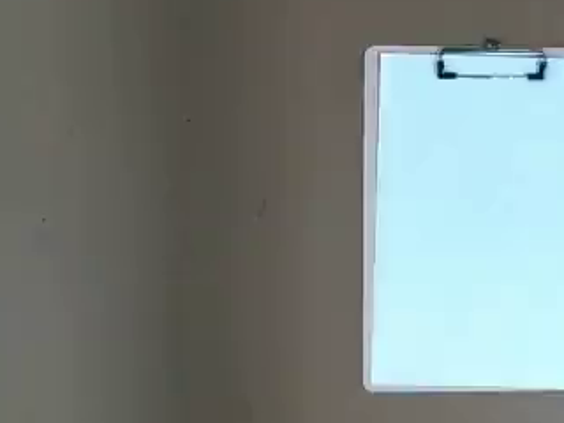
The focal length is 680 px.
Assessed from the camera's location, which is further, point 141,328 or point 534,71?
point 141,328

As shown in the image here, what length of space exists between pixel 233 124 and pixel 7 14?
0.709 ft

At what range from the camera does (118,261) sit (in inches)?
24.47

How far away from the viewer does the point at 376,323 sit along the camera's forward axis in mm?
610

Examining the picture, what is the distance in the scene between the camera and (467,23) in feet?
1.934

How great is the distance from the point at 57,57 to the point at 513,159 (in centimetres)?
41.0

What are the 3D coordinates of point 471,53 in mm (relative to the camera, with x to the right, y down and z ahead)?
(166, -137, 588)

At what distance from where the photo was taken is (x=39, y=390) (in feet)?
2.075

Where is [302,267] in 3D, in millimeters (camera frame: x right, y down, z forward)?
(19, 50, 612)

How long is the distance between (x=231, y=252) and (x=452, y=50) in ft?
0.865

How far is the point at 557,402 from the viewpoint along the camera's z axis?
60.5 centimetres

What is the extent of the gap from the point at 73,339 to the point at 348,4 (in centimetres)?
38.6

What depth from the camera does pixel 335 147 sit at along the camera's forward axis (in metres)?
0.604

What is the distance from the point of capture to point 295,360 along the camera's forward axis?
0.618 meters

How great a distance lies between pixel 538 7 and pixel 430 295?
0.270 metres

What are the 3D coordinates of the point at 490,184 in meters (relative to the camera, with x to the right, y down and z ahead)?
(0.186, -0.024, 0.596)

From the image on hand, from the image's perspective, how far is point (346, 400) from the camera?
61.7cm

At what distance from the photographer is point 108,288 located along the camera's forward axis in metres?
0.623

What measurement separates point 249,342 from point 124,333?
11.3cm
